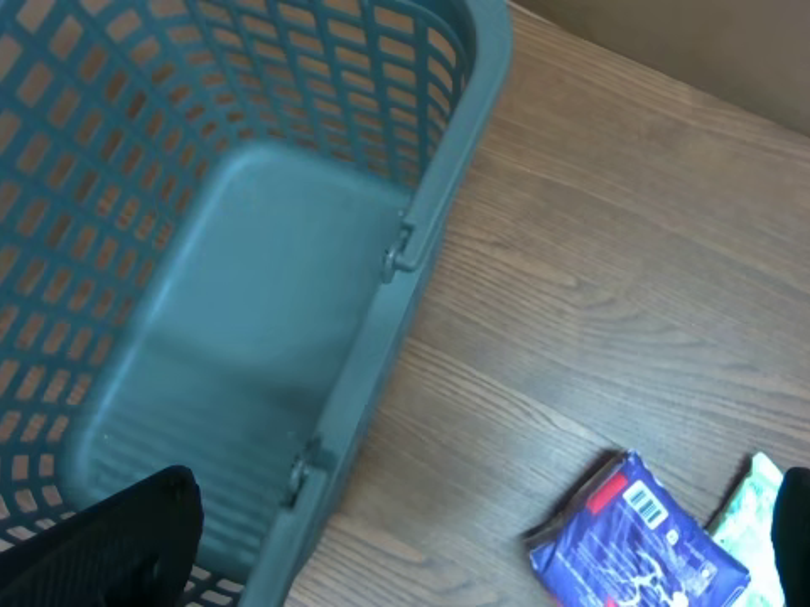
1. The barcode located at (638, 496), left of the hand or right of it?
Right, judging by the image.
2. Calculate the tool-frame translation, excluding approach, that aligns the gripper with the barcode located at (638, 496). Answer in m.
You'd move 0.125 m right and 0.247 m down.
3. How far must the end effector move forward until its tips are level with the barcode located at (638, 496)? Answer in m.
Approximately 0.246 m.
